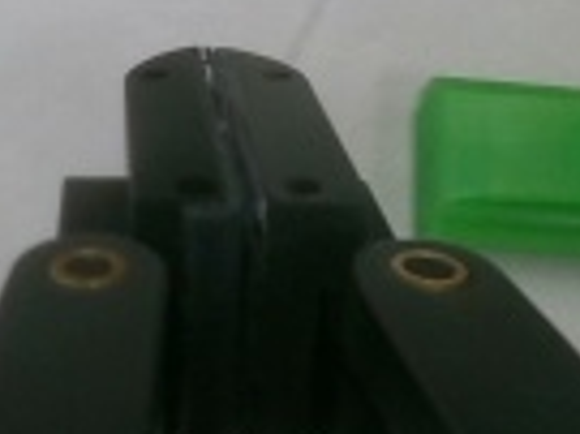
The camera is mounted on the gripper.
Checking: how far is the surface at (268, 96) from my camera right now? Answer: 4.2 inches, roughly.
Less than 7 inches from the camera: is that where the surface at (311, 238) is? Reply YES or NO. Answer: YES.
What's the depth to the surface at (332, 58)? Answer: Somewhere near 5.8 inches.
